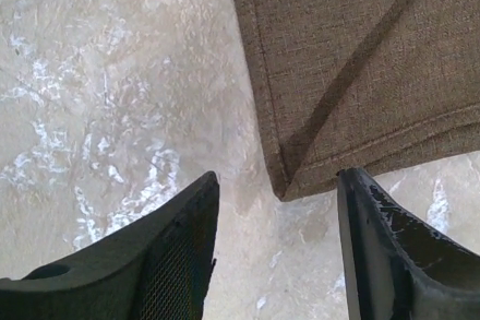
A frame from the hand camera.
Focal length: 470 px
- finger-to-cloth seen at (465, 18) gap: 129 millimetres
